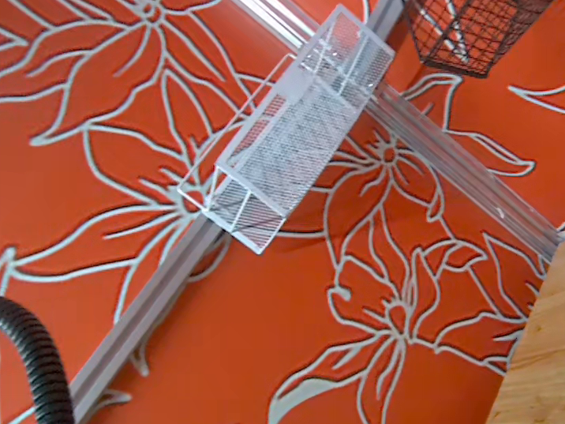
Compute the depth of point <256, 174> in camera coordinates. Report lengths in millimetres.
Looks like 560 mm.
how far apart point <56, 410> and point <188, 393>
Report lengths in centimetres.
About 47.6 cm, straight-line.
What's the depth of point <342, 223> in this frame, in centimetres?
Estimated at 73.4 cm.
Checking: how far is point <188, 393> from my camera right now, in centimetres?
Maybe 62.3 cm.
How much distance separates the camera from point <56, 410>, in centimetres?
Estimated at 17.0 cm.
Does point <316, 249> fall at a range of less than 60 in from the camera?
yes
